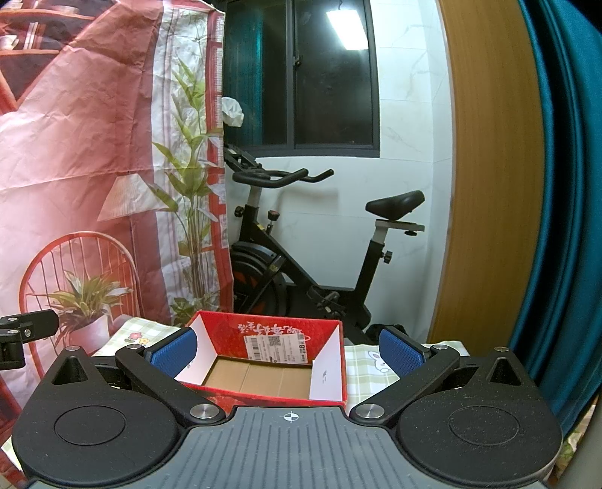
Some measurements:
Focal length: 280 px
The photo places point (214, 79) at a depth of 0.969 metres.
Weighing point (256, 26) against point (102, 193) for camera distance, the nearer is point (102, 193).
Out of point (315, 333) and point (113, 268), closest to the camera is point (315, 333).
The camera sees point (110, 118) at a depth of 0.598 metres.
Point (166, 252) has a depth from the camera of 0.917 metres.
